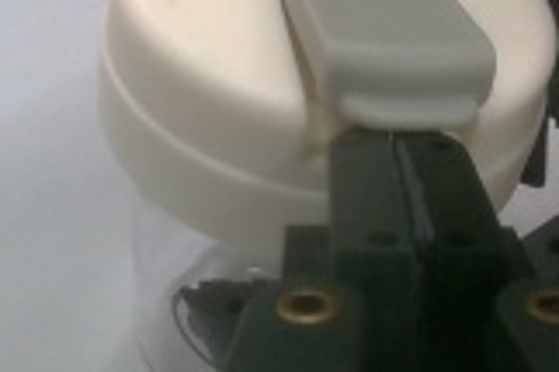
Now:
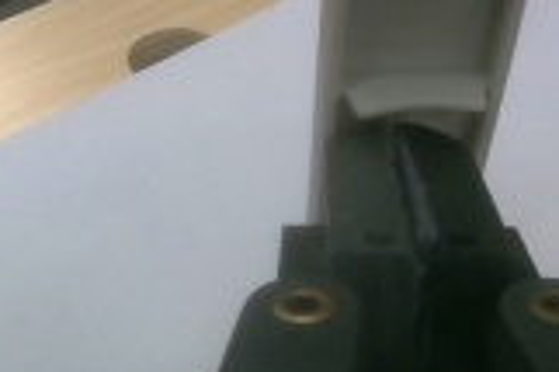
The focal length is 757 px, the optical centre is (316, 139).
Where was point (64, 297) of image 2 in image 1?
[24, 59]
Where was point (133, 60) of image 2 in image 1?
out of view
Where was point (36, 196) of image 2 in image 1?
out of view
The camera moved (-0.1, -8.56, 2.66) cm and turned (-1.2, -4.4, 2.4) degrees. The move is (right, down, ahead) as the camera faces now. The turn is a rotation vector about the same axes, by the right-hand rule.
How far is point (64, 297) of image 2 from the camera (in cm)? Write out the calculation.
Match in image 1: (24, 59)
Lens distortion: small
With the camera's turn undone = (24, 59) rotated by (1.2, 4.4, -2.4) degrees = (85, 56)
Shift in y = 56 - 297 = -241 px
Pixels from centre = 56 - 139 = -83 px
Depth = (focal length · move down - pixels from centre · move ahead) / shift = (757 · (-8.56) - (-83) · 2.66) / (-241) = (-6479.92 - (-220.78)) / (-241) = -6259.14 / (-241) = 26.0 cm
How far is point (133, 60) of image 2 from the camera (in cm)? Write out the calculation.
Match in image 1: out of view, so can't triangulate
Depth by eye ≈ 38.7 cm
